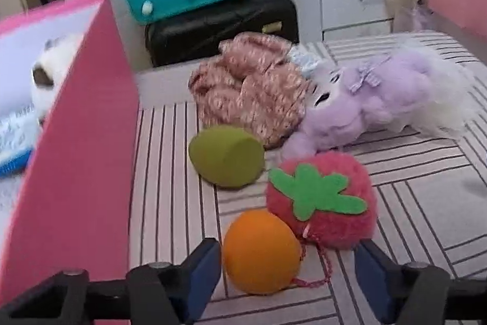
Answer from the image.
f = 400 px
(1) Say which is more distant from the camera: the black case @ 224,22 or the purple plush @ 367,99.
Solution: black case
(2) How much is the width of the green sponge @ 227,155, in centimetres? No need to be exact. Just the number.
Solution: 5
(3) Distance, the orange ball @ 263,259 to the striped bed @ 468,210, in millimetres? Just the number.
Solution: 137
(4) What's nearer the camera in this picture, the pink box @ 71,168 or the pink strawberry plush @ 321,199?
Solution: pink box
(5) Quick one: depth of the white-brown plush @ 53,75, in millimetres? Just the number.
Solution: 246
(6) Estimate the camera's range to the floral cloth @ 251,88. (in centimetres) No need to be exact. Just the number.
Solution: 28
